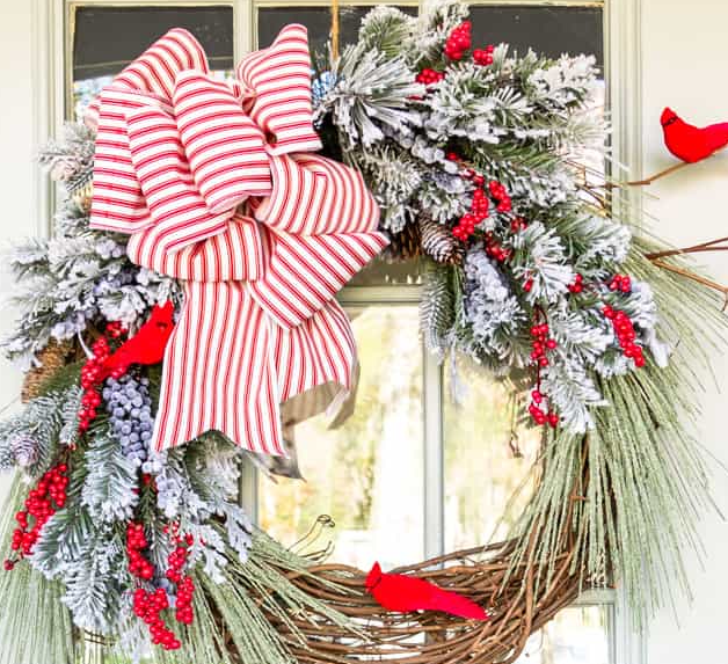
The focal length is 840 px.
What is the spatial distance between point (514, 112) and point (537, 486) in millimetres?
401

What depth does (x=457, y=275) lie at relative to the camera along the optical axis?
868mm

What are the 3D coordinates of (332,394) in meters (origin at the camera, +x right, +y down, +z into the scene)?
(-0.04, 0.07, 0.96)

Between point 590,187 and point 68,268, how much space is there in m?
0.54

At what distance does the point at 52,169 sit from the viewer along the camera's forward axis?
2.75 feet

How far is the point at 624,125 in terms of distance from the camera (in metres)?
0.98

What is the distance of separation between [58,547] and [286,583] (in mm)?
226

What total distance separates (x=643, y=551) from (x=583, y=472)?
0.10m

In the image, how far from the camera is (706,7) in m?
0.98

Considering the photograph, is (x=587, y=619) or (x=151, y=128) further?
(x=587, y=619)

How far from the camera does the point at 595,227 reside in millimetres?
841

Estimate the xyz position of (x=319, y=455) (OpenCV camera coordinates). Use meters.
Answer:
(-0.05, 0.14, 0.98)

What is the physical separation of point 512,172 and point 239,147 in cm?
27

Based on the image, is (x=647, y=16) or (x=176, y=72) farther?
(x=647, y=16)

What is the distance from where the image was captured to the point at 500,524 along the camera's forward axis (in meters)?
0.98

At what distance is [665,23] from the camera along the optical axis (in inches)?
38.6

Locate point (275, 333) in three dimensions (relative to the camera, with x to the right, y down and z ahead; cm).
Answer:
(-9, 0, 84)

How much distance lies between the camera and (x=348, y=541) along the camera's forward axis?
3.24 ft

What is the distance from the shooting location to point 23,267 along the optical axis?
0.83 meters

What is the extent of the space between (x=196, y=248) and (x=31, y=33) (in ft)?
1.21
